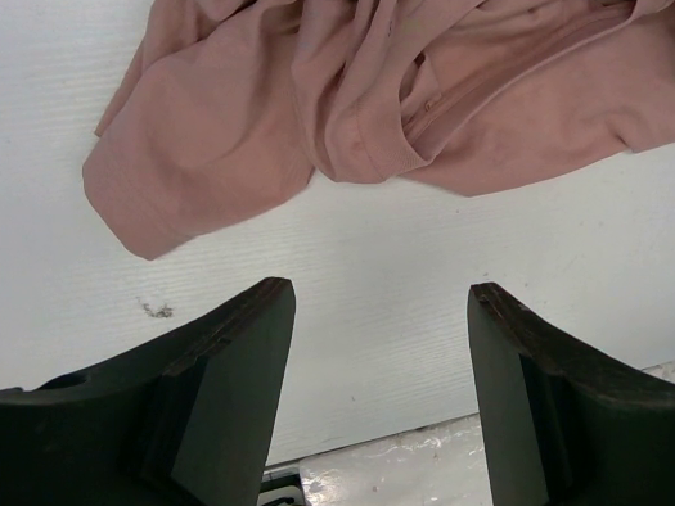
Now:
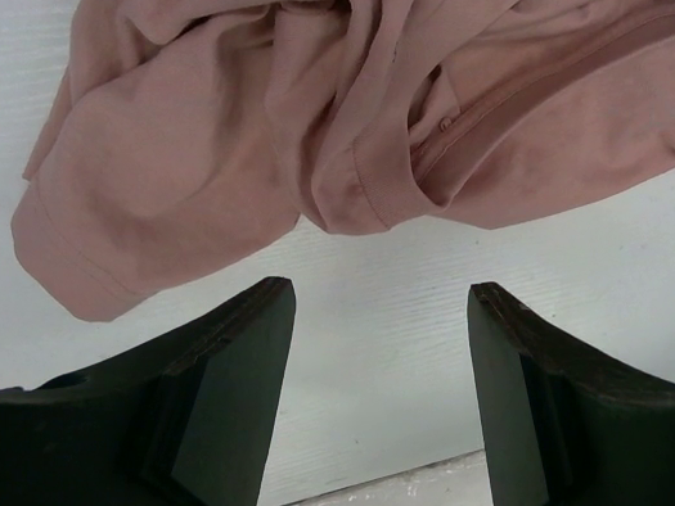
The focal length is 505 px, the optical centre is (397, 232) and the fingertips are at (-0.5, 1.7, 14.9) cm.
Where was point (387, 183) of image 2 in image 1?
[383, 140]
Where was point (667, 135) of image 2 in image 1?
[611, 123]
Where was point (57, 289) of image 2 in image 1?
[116, 223]
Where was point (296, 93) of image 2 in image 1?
[315, 62]
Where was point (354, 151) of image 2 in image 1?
[357, 113]
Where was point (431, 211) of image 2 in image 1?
[418, 165]
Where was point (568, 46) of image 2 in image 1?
[525, 46]
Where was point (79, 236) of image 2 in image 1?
[138, 178]
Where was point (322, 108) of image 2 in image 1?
[334, 75]
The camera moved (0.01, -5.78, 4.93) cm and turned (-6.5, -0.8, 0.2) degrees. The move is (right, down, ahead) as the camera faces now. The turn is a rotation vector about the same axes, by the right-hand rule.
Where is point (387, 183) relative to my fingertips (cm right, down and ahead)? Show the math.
Match in image 1: (383, 140)
Lens distortion: small
With the camera's turn undone = (383, 140) rotated by (6.5, 0.8, -0.2) degrees = (389, 79)
Parallax in y = 79 - 183 = -104 px
Pixels from centre = 79 - 232 = -153 px
Depth = (focal length * move down - pixels from centre * move ahead) / parallax = (505 * (-5.78) - (-153) * 4.93) / (-104) = (-2918.9 - (-754.29)) / (-104) = -2164.61 / (-104) = 20.8 cm
Right of the camera = (x - centre x) * depth / focal length = (387 - 397) * 20.8 / 505 = -0.4 cm
Down from the camera = (y - centre y) * depth / focal length = (183 - 232) * 20.8 / 505 = -2.0 cm
Offset = (right, down, depth) - fingertips = (-0.4, -2.0, 20.8) - (-0.5, 1.7, 14.9) = (0.1, -3.7, 5.9) cm
Between the fingers? no
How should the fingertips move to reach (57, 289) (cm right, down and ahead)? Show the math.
Match in image 1: (116, 223)
Lens distortion: small
With the camera's turn undone = (116, 223) rotated by (6.5, 0.8, -0.2) degrees = (123, 167)
Parallax in y = 167 - 289 = -122 px
Pixels from centre = 167 - 232 = -65 px
Depth = (focal length * move down - pixels from centre * move ahead) / parallax = (505 * (-5.78) - (-65) * 4.93) / (-122) = (-2918.9 - (-320.45)) / (-122) = -2598.45 / (-122) = 21.3 cm
Right of the camera: about -14.6 cm
Down from the camera: about 2.4 cm
Offset = (right, down, depth) - fingertips = (-14.6, 2.4, 21.3) - (-0.5, 1.7, 14.9) = (-14.1, 0.7, 6.4) cm
Between the fingers? no
